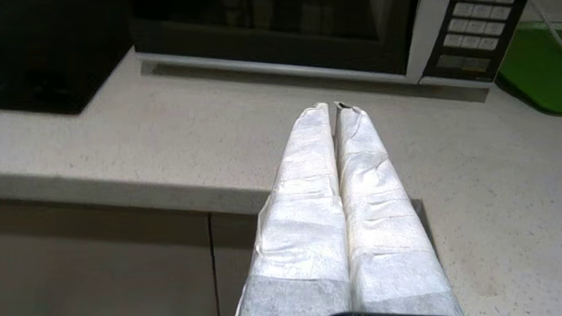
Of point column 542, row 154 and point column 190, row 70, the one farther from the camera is point column 190, row 70.
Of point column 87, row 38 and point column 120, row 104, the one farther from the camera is point column 87, row 38.
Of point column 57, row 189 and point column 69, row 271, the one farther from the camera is point column 69, row 271.
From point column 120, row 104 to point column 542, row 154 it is 525mm.
